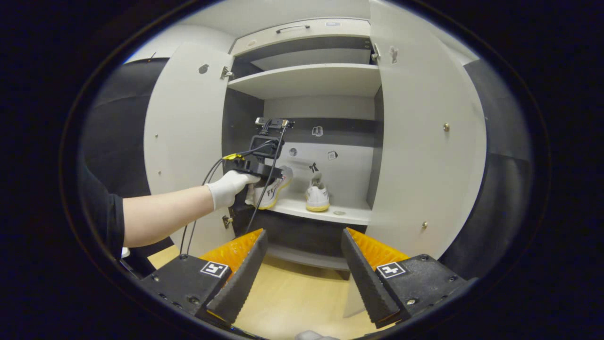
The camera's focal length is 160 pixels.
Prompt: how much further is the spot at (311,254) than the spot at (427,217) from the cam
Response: approximately 35.6 centimeters

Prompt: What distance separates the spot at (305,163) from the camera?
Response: approximately 66.8 centimeters

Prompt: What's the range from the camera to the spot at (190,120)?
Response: approximately 30.3 centimeters

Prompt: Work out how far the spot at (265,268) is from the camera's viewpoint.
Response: approximately 48.1 centimeters

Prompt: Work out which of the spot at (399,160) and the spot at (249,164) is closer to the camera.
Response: the spot at (399,160)

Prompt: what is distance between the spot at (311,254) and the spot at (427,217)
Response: approximately 45.6 centimeters

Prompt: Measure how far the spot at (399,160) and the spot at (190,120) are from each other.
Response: approximately 49.4 centimeters

